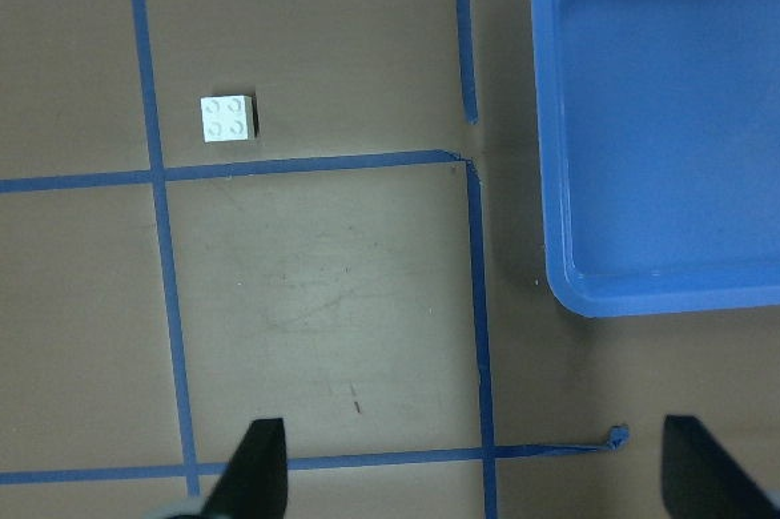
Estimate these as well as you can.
For the next grasp on the tray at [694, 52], shift left or shift right?
right
What's the z-distance of the tray from the camera, in centimeters? Leave out the unit.
45.8
Would you say the end effector should go up or down, in its camera view, to point directly at the tray?
up
